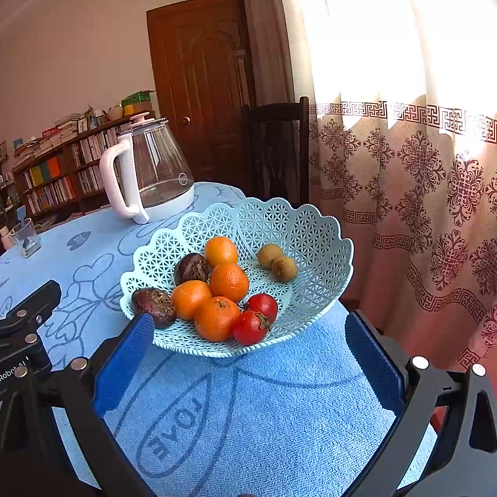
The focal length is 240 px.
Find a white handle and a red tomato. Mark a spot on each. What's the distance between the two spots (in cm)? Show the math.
White handle: pixel (132, 208), depth ~ 38.7 cm
Red tomato: pixel (250, 325), depth ~ 16.4 cm
Difference across the image ~ 24.1 cm
Depth difference = 38.7 - 16.4 = 22.3 cm
Distance = sqrt(difference across the image**2 + depth difference**2) = sqrt(24.1**2 + 22.3**2) = 32.8 cm
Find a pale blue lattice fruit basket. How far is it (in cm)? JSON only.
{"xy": [307, 236], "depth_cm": 25.7}
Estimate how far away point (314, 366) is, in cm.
15.9
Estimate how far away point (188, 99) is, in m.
1.65
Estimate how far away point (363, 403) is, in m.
0.12
